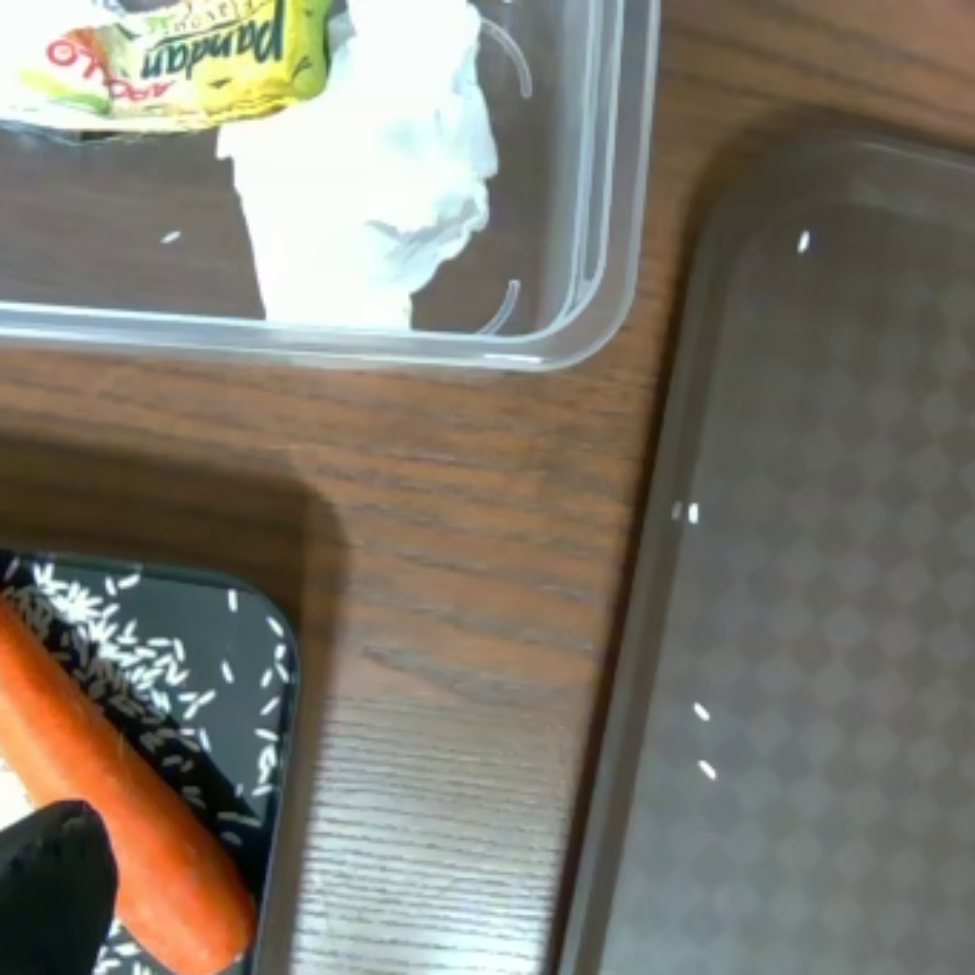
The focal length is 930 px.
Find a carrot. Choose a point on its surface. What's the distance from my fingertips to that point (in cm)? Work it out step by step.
Where the fingertips would meet: at (544, 844), depth ≈ 9.5 cm
Carrot: at (181, 904), depth ≈ 24.6 cm
Forward = object depth − fingertip depth = 24.6 − 9.5 = 15.1 cm
Right of the fingertips ≈ -9.8 cm
Down from the fingertips ≈ 7.0 cm
Straight-line distance = √(forward² + right² + down²) = √(15.1² + (-9.8)² + 7.0²) = 19.3 cm
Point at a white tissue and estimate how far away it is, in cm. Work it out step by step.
Location: (364, 167)
Edge pixels: (235, 164), (496, 164)
Size in pixels = 496 − 235 = 261 px
True size ≈ 7.0 cm
Distance = focal length × true size / size in pixels = 930 × 7.0 / 261 = 24.9 cm
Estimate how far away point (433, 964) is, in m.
0.28
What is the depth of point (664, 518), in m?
0.28
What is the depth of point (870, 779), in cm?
28.8
